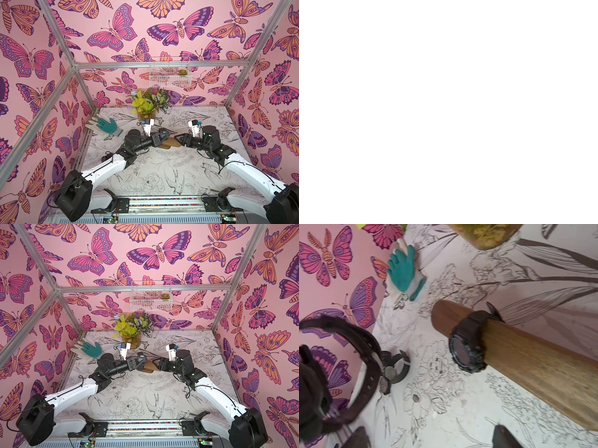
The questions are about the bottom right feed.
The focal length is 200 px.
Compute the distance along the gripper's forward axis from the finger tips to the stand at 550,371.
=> 3.3 in
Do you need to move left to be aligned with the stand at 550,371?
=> no
